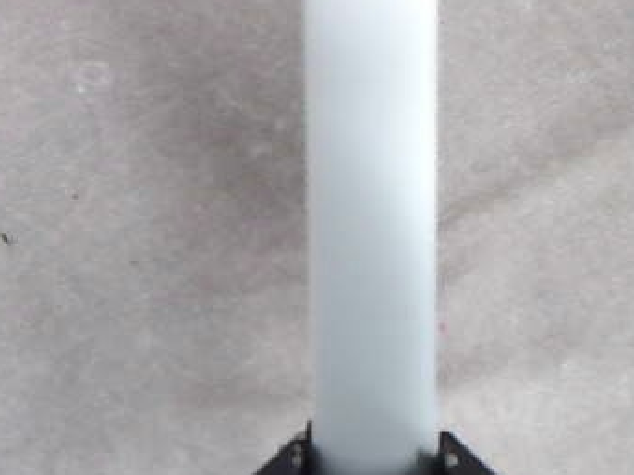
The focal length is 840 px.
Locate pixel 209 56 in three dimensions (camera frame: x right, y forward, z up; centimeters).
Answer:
(-4.0, 32.3, 6.7)

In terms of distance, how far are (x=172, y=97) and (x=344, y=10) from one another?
21.8cm

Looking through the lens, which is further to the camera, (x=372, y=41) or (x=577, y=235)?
(x=577, y=235)

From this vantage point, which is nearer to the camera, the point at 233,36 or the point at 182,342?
the point at 182,342

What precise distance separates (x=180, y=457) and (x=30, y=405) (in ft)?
0.18

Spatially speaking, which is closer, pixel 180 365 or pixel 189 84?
pixel 180 365

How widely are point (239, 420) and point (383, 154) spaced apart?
0.640 ft

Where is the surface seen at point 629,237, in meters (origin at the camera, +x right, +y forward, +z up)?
(0.112, 0.295, 0.000)

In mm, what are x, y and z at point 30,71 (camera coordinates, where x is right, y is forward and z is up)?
(-106, 326, 61)

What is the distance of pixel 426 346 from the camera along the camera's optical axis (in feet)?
0.37

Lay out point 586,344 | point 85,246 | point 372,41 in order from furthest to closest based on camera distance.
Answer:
point 85,246, point 586,344, point 372,41

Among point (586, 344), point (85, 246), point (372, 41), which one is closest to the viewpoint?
point (372, 41)

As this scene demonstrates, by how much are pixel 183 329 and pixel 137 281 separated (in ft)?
0.08

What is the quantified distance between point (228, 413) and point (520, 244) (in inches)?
4.67

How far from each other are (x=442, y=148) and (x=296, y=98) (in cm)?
5.7

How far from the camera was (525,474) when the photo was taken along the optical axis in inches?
10.92

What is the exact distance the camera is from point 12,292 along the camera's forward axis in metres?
0.30

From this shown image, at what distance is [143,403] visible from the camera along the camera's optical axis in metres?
0.29

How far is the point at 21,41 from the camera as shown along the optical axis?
329 mm

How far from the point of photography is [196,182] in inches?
12.23

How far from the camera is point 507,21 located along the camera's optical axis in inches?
12.55

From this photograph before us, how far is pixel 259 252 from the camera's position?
0.992 ft

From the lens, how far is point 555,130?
1.006 ft
